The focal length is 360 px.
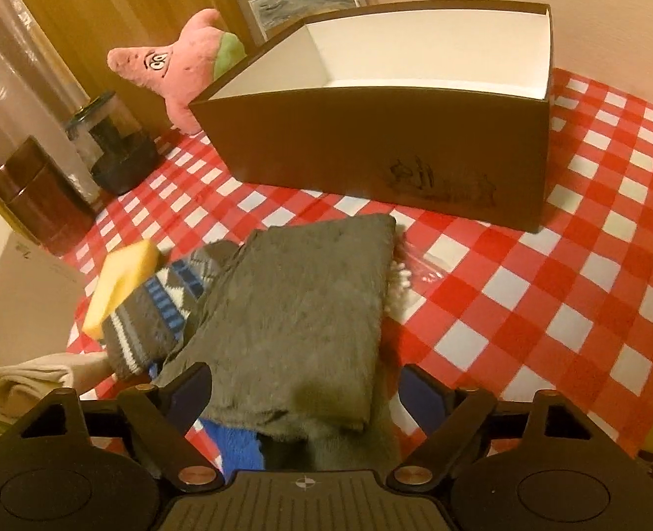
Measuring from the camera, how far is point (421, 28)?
376 millimetres

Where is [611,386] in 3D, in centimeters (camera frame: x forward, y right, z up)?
(16.7, 17.8, -7.1)

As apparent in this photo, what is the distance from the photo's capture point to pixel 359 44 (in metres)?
0.441

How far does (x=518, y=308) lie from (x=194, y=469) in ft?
0.749

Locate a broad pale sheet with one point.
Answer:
[29,304]

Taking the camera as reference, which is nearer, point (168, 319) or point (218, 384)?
point (218, 384)

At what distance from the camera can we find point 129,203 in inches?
20.07

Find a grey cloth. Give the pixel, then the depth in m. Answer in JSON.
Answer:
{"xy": [300, 314], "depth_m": 0.234}

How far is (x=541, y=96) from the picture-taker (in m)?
0.349

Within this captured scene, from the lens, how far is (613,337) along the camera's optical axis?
0.184 meters

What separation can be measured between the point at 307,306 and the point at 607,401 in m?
0.206

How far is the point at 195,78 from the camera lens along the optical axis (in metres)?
0.510

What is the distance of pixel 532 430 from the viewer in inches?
2.65

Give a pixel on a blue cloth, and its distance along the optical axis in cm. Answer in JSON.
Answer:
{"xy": [236, 447], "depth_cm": 18.1}

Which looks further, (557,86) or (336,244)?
(557,86)

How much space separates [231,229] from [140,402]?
0.309 m

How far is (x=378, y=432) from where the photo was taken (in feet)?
0.610

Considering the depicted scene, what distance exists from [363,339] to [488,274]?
10.7cm

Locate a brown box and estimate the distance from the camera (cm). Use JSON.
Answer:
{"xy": [384, 157], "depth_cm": 27.7}

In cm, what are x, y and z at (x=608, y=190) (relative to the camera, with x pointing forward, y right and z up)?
(24.9, 25.0, 6.9)
